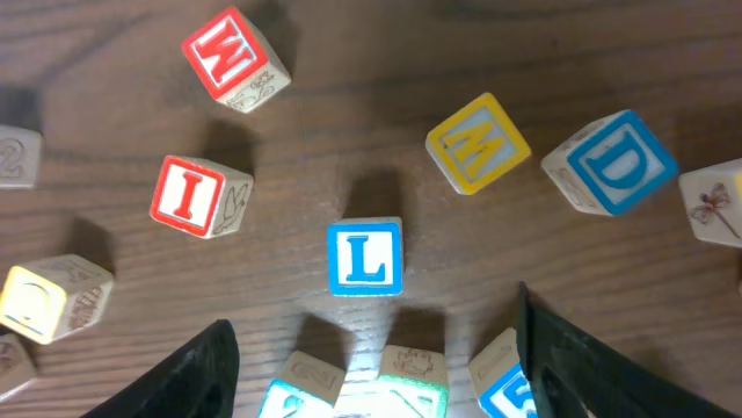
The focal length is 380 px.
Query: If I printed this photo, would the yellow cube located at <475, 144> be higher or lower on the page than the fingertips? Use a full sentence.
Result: In the photo, the yellow cube located at <475, 144> appears higher than the fingertips.
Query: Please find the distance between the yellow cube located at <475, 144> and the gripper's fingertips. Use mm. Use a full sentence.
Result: The yellow cube located at <475, 144> sits 90 millimetres from the gripper's fingertips.
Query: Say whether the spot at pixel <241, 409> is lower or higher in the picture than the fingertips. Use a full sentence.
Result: In the picture, the spot at pixel <241, 409> appears lower than the fingertips.
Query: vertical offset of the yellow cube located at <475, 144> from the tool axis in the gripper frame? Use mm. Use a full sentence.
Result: The up/down offset of the yellow cube located at <475, 144> from the tool axis, in the tool frame, is 32 millimetres up.
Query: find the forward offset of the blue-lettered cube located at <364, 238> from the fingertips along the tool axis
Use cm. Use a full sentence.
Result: Measured along the approach axis, the fingertips are short of the blue-lettered cube located at <364, 238> by 6.3 centimetres.
